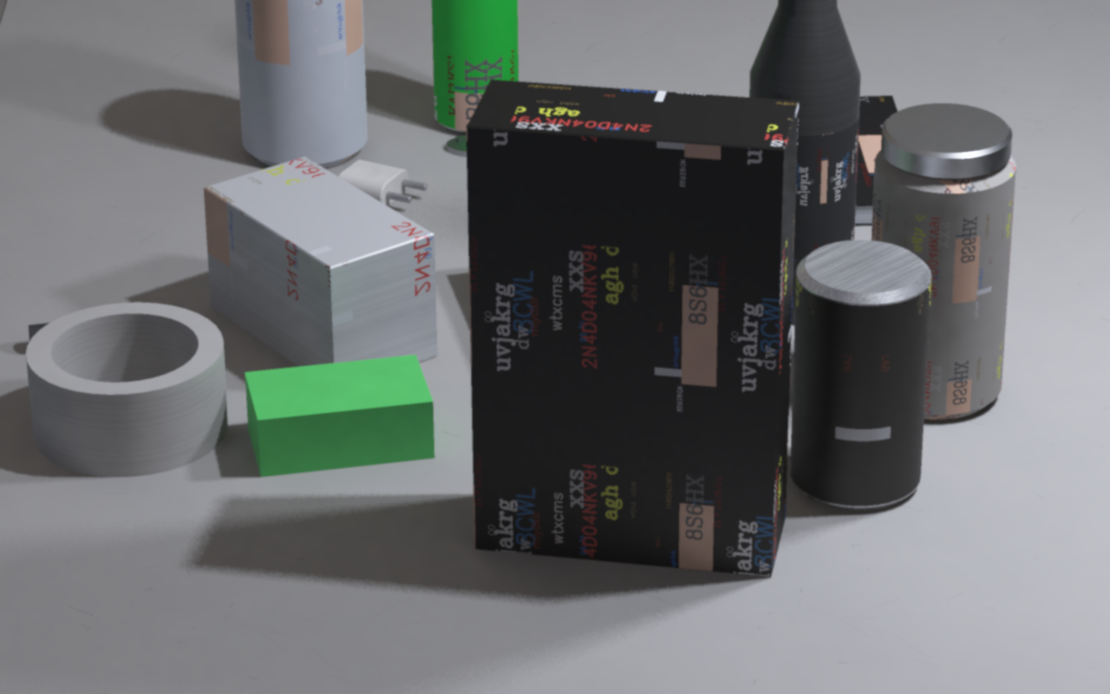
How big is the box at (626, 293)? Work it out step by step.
True span: about 23.4 cm
Edge pixels: (618, 562), (633, 89)
Span in pixels = sqrt((633 - 618)^2 + (562 - 89)^2) = 473 px
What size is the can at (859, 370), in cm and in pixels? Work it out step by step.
True span: about 13.4 cm
Edge pixels: (854, 510), (865, 240)
Span in pixels = sqrt((865 - 854)^2 + (510 - 240)^2) = 270 px
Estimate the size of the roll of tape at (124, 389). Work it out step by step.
True span: about 10.0 cm
Edge pixels: (29, 396), (226, 383)
Span in pixels = sqrt((226 - 29)^2 + (396 - 383)^2) = 197 px
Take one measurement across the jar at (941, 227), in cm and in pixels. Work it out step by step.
True span: about 16.4 cm
Edge pixels: (934, 419), (947, 104)
Span in pixels = sqrt((947 - 934)^2 + (419 - 104)^2) = 315 px
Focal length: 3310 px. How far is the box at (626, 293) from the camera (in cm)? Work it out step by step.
Distance from the camera = focal length * true span / span in pixels = 3310 * 23.4 / 473 = 163.8 cm
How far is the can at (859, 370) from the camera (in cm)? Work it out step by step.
Distance from the camera = focal length * true span / span in pixels = 3310 * 13.4 / 270 = 164.3 cm
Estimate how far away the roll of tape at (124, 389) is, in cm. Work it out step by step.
Distance from the camera = focal length * true span / span in pixels = 3310 * 10.0 / 197 = 168.0 cm
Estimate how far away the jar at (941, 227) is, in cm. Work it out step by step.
Distance from the camera = focal length * true span / span in pixels = 3310 * 16.4 / 315 = 172.3 cm
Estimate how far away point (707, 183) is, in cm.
150.7
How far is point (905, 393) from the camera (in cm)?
162.6
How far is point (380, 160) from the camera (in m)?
2.03
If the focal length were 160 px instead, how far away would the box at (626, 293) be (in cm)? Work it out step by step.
Distance from the camera = focal length * true span / span in pixels = 160 * 23.4 / 473 = 7.9 cm
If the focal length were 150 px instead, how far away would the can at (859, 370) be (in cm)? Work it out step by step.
Distance from the camera = focal length * true span / span in pixels = 150 * 13.4 / 270 = 7.4 cm
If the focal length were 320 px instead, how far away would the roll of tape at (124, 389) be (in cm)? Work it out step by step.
Distance from the camera = focal length * true span / span in pixels = 320 * 10.0 / 197 = 16.2 cm
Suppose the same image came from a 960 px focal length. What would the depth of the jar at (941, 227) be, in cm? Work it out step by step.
Distance from the camera = focal length * true span / span in pixels = 960 * 16.4 / 315 = 50.0 cm
